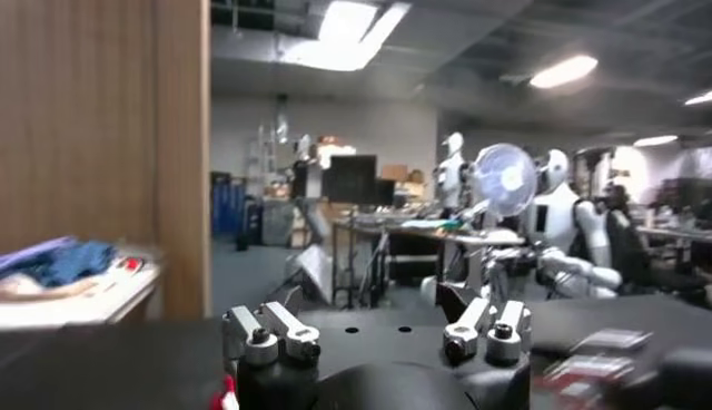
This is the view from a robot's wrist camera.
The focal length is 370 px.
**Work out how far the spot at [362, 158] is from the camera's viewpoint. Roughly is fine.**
approximately 2.3 metres

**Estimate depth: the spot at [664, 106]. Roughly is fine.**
approximately 6.1 metres

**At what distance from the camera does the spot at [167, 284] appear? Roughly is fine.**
approximately 1.1 metres

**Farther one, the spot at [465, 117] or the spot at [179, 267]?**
the spot at [465, 117]

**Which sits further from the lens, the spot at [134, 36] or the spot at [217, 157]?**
the spot at [217, 157]

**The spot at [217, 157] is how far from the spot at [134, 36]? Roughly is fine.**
approximately 6.5 metres

